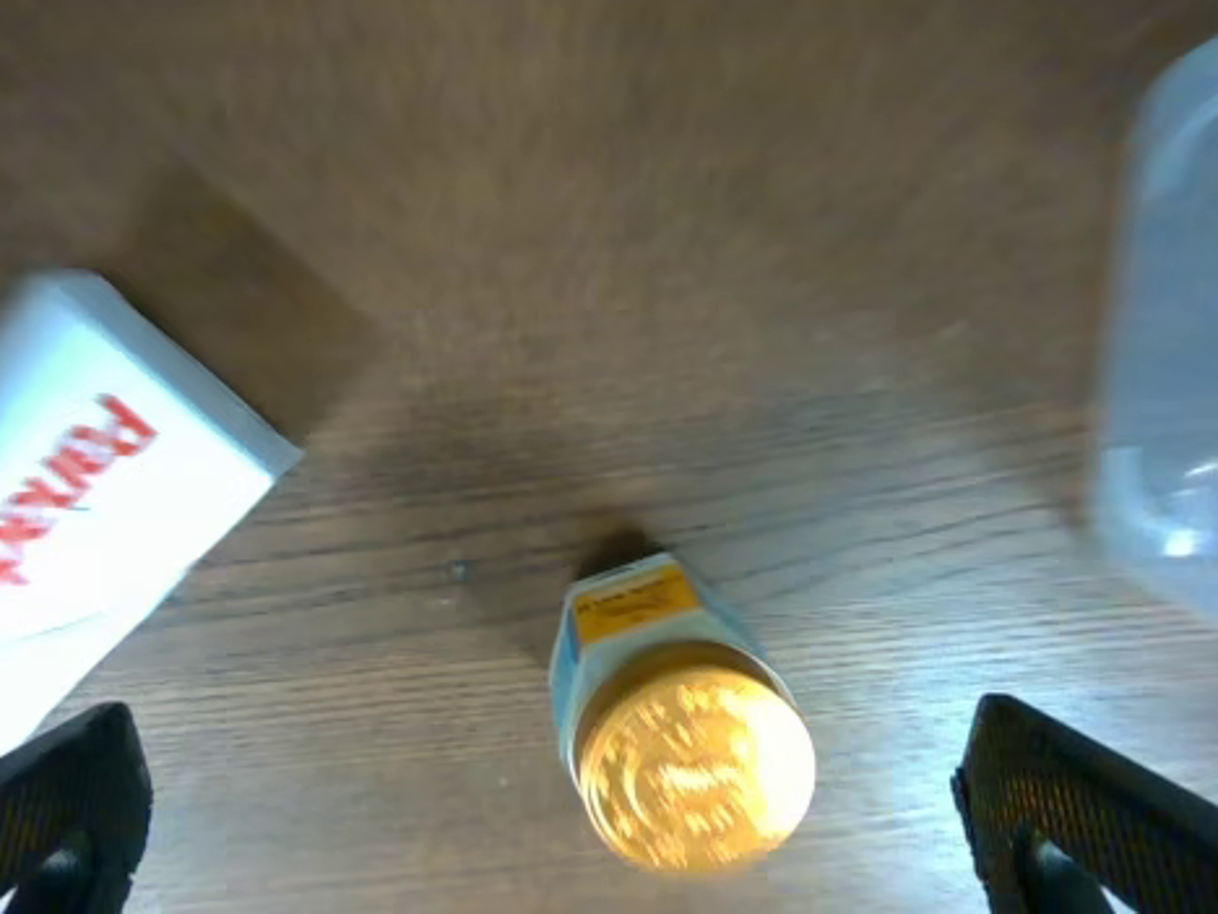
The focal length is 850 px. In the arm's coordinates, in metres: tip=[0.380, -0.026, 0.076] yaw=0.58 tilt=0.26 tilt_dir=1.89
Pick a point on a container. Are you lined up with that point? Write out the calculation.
Container: at (677, 722)
Going straight down, the gripper lands at: (531, 521)
Offset right in the image ≈ 0.022 m
Offset up in the image ≈ -0.019 m
Image right, in the arm's axes = (cos(yaw), sin(yaw)) = (cos(0.58), sin(0.58)) = (0.836, 0.548)
Image up, in the arm's axes = (-sin(yaw), cos(yaw)) = (-0.548, 0.836)
Move = offset right * image right + offset up * image up = 0.022 * (0.836, 0.548) + (-0.019) * (-0.548, 0.836) = (0.029, -0.004) m
Goal = tip + move = (0.380, -0.026) + (0.029, -0.004) = (0.409, -0.030) m
Distance to move = sqrt(0.029^2 + (-0.004)^2) = 0.029 m
Lined up (within 0.02 m)? 0.029 >= 0.02, so no
